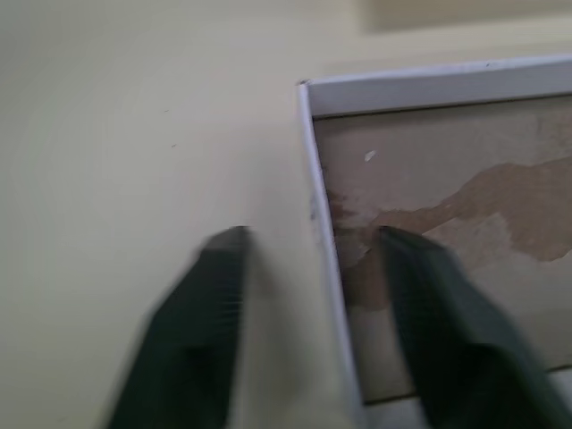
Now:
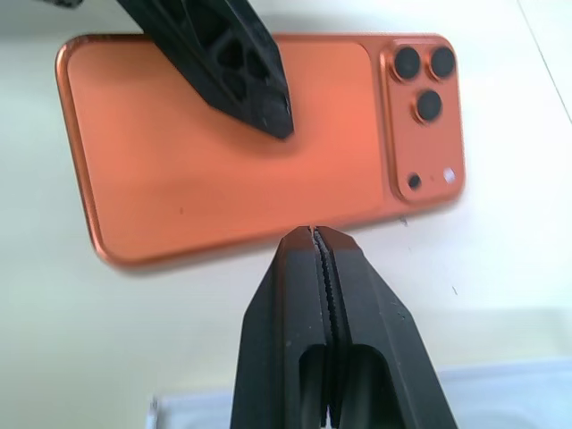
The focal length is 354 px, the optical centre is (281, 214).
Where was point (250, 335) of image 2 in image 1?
on the gripper
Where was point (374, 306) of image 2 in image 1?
on the gripper
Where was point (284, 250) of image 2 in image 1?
on the gripper
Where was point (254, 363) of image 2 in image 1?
on the gripper
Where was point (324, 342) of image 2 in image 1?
on the gripper
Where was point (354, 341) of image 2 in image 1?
on the gripper
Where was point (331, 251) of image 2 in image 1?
on the gripper
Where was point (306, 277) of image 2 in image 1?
on the gripper
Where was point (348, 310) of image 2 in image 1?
on the gripper
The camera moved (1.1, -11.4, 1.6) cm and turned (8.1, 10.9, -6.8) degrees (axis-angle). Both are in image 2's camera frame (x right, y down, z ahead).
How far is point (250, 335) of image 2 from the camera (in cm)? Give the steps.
Same point in image 1: it moves with the camera, so can't triangulate
Estimated depth ≈ 6.2 cm
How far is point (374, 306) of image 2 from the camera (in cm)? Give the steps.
Same point in image 1: it moves with the camera, so can't triangulate
Estimated depth ≈ 6.4 cm
